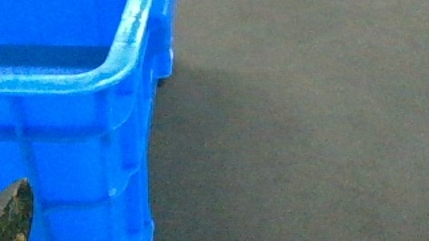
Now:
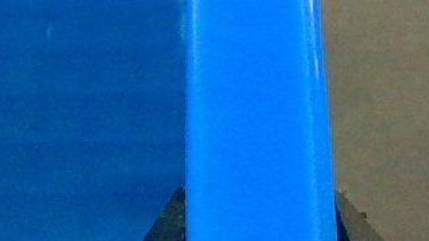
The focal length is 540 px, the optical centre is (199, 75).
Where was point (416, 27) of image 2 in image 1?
[385, 0]
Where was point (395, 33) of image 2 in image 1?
[366, 3]
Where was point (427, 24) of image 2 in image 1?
out of view
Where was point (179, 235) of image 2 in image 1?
on the gripper
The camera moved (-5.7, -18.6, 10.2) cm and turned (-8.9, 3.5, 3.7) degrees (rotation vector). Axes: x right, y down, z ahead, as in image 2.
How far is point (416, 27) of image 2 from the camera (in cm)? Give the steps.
Match in image 1: (385, 0)
Lens distortion: small
Without the rotation = (385, 0) rotated by (8.9, -3.5, -3.7) degrees = (347, -97)
Disparity in y = -97 − 27 = -124 px
Pixels from centre = -97 − 75 = -172 px
Depth = (focal length × move down − pixels from centre × move ahead) ÷ disparity = (540 × (-18.6) − (-172) × 10.2) ÷ (-124) = (-10044 − (-1754.4)) ÷ (-124) = -8289.6 ÷ (-124) = 66.9 cm
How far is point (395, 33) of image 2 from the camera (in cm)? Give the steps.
Match in image 1: (366, 3)
Lens distortion: small
Without the rotation = (366, 3) rotated by (8.9, -3.5, -3.7) degrees = (328, -93)
Disparity in y = -93 − 33 = -126 px
Pixels from centre = -93 − 75 = -168 px
Depth = (focal length × move down − pixels from centre × move ahead) ÷ disparity = (540 × (-18.6) − (-168) × 10.2) ÷ (-126) = (-10044 − (-1713.6)) ÷ (-126) = -8330.4 ÷ (-126) = 66.1 cm
